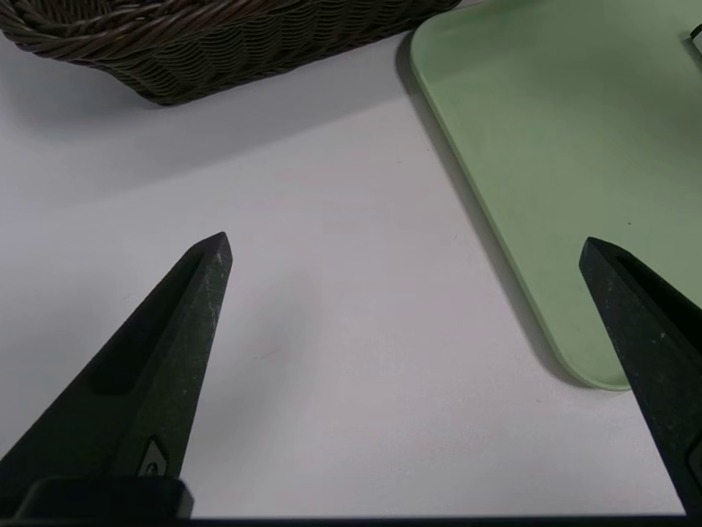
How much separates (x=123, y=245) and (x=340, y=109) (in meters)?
0.160

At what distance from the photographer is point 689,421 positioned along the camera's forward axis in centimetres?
7.9

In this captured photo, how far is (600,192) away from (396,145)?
0.135 meters

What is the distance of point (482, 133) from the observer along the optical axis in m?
0.308

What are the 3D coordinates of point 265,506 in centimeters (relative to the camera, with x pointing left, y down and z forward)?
(4.4, 12.5, 24.3)

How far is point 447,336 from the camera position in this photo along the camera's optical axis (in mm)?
270

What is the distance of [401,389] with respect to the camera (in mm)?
261

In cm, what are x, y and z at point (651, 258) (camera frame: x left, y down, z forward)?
(-18.7, -0.3, 28.4)

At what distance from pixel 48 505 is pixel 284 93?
296mm

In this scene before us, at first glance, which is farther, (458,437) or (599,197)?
(599,197)

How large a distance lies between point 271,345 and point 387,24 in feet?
0.730

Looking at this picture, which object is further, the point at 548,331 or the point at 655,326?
the point at 548,331

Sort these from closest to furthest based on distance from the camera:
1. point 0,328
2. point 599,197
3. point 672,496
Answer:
point 672,496 → point 0,328 → point 599,197

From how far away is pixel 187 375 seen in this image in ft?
0.307

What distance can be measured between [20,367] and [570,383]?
30.6 cm

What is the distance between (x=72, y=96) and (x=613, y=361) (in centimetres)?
37.6

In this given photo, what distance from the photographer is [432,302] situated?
27.6cm

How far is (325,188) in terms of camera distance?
297mm

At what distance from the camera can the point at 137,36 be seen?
0.691 ft

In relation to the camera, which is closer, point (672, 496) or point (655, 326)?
point (655, 326)

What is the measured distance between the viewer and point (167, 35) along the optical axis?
21.4cm

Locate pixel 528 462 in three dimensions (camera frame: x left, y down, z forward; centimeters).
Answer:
(-9.6, 10.8, 25.0)

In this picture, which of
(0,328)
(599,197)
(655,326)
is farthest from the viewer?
(599,197)
